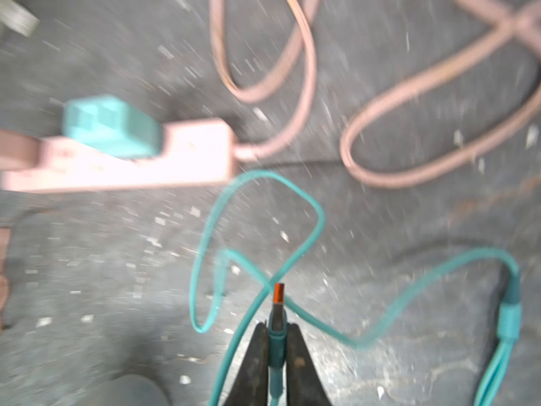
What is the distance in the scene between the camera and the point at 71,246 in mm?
238

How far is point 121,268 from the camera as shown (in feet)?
0.731

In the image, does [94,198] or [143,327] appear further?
[94,198]

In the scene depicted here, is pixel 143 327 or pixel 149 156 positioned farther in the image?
pixel 143 327

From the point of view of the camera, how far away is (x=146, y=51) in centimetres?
24.4

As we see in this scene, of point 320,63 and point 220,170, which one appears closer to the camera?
point 220,170

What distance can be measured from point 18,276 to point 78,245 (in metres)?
0.078

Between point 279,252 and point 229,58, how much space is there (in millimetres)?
177

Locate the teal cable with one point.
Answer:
(318, 217)

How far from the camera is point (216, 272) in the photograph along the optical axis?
0.202 m

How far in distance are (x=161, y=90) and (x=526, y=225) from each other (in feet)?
1.077

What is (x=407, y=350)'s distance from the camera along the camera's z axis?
16.5 centimetres

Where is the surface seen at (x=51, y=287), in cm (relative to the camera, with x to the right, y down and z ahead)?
(-22.0, 8.0, 23.8)

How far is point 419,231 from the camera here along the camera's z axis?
171mm

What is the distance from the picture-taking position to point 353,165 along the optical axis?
0.182 metres

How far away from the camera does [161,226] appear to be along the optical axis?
21.8 cm

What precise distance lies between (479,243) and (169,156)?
0.813 ft

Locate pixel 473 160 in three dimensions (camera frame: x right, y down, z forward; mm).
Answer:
(156, -30, 167)
